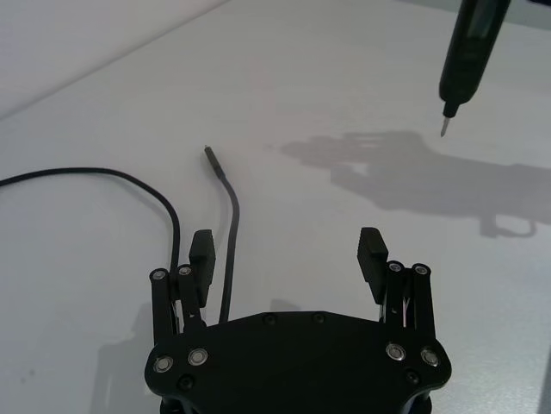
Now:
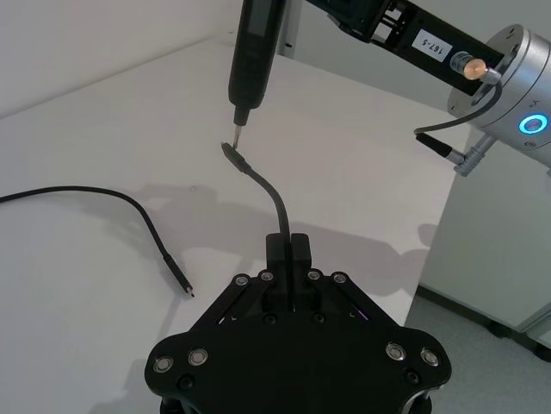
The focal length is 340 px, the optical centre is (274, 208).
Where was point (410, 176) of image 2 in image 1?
[525, 114]
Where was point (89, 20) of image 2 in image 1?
out of view
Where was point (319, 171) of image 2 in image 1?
[409, 115]
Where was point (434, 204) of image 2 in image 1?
out of view
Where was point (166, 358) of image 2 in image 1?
on the gripper
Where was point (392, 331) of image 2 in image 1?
on the gripper
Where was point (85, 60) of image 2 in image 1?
[134, 16]
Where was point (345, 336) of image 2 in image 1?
on the gripper
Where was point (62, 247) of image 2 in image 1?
[131, 217]
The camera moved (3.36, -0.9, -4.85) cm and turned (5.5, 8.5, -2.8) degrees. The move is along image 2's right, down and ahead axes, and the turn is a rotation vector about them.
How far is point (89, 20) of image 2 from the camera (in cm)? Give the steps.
Match in image 1: out of view, so can't triangulate
Depth ≈ 45.8 cm
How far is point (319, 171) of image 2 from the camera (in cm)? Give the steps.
Match in image 1: (409, 115)
Lens distortion: small
Corrected for the turn = (409, 115) rotated by (-5.5, -8.5, 2.8) degrees = (355, 158)
Disparity in x = 355 - 319 = 36 px
Pixels from centre = 355 - 274 = 81 px
Depth = (focal length · move right - pixels from centre · move ahead) / disparity = (340 · 3.36 - 81 · (-4.85)) / 36 = (1142.4 - (-392.85)) / 36 = 1535.25 / 36 = 42.6 cm
